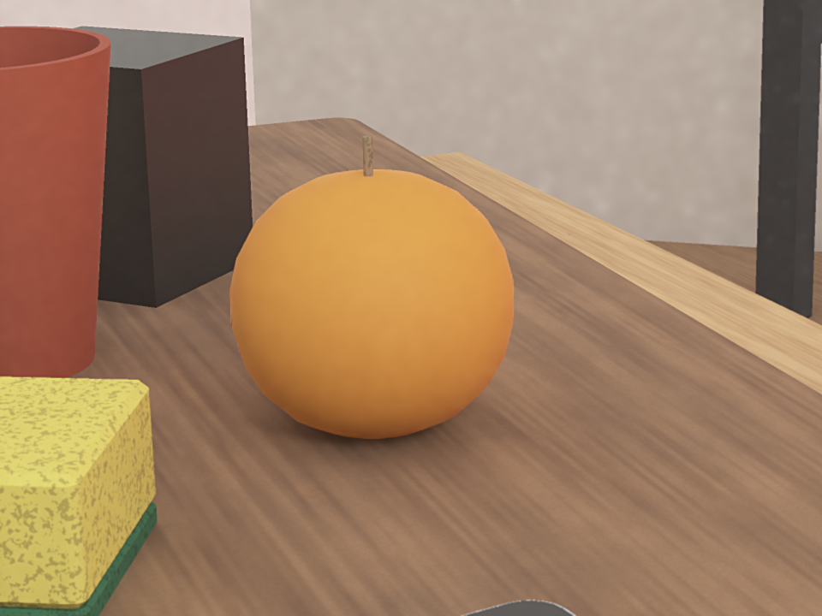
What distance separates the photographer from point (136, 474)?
1.551 ft

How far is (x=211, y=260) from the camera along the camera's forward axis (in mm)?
685

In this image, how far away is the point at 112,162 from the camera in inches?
25.65

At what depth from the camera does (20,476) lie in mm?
428

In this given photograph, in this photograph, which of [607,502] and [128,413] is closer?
[128,413]

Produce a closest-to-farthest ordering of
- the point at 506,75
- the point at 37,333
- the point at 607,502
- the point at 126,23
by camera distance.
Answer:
the point at 607,502, the point at 37,333, the point at 126,23, the point at 506,75

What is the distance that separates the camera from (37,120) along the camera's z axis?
0.561 metres

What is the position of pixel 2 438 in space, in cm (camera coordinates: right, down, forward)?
(-8.8, 2.8, 44.8)

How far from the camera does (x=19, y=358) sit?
0.585 meters

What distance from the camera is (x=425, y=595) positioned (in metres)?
0.453

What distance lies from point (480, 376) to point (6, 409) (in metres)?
0.125

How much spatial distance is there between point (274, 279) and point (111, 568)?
0.093m

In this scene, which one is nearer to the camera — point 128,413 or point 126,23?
point 128,413

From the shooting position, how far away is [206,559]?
474 mm

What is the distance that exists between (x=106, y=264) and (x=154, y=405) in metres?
0.103

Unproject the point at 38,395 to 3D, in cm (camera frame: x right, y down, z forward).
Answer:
(-8.4, 2.0, 47.4)

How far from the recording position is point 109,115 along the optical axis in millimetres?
647

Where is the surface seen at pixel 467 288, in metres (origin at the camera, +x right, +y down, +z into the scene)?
(0.014, -0.005, 0.516)

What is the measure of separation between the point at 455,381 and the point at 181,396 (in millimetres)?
95

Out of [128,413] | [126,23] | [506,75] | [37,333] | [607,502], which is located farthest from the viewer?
[506,75]

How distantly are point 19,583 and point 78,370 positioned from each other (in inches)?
6.75

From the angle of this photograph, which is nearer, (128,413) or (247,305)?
(128,413)

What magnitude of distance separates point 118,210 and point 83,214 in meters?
0.071
